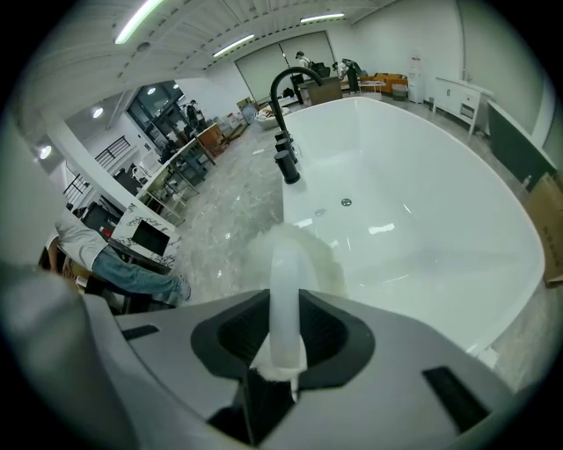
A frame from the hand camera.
Depth estimate for the point at (232, 170), please. 208 centimetres.
which of the point at (188, 155) and the point at (166, 206) does the camera see from farther away The point at (188, 155).
depth of the point at (250, 156) 212 centimetres.
Tell me the distance from the viewpoint to the point at (186, 243). 144 centimetres.
Which is closer: the point at (245, 177), the point at (226, 119)? The point at (245, 177).
